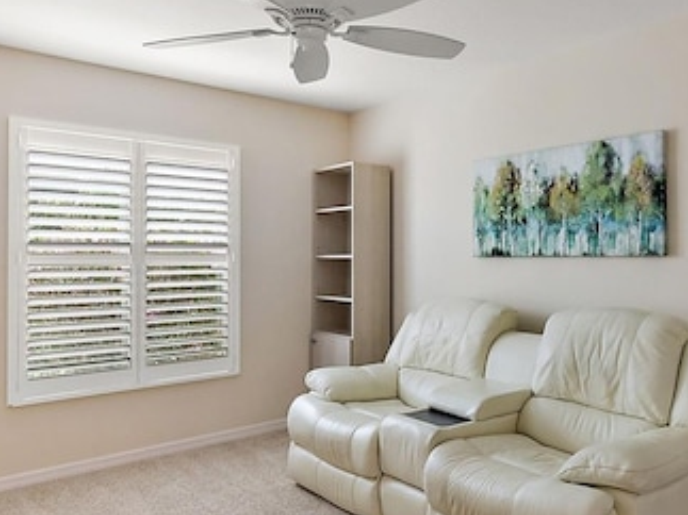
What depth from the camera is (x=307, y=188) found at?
16.3 feet

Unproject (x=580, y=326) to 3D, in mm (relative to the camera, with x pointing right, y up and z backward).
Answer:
(1183, -345, -3002)

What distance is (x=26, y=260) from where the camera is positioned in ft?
12.4

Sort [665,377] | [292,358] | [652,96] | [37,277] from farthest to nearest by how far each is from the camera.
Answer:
[292,358]
[37,277]
[652,96]
[665,377]

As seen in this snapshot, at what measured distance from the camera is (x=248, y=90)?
180 inches

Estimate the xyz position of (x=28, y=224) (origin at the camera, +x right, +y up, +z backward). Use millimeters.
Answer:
(-1808, 192, -3786)

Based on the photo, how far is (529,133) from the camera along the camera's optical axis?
370 cm

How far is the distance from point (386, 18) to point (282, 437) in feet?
9.86

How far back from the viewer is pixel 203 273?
4.44m

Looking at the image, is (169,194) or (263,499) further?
(169,194)

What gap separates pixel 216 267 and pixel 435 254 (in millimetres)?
1557

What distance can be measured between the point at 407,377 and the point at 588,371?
1.14m

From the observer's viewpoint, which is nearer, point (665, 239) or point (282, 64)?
point (665, 239)

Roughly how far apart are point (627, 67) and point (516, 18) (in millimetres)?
672

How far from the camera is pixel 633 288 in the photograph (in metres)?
3.17

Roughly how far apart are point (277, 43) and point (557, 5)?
1506 millimetres

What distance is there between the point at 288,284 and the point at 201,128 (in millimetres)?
1310

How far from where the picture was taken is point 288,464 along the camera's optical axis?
3.68m

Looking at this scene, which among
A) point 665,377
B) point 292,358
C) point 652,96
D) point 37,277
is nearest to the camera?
point 665,377

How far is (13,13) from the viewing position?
10.5ft

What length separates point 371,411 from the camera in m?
3.40

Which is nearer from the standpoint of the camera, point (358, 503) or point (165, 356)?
point (358, 503)

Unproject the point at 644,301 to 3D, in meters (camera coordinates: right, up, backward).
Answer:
(1.57, -0.23, -3.12)
